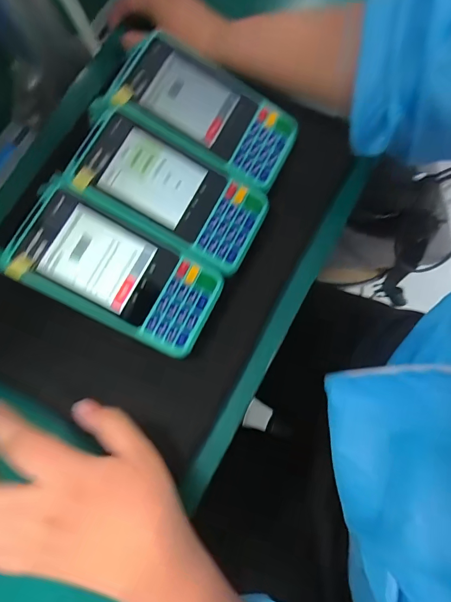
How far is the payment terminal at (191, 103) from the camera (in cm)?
31.3
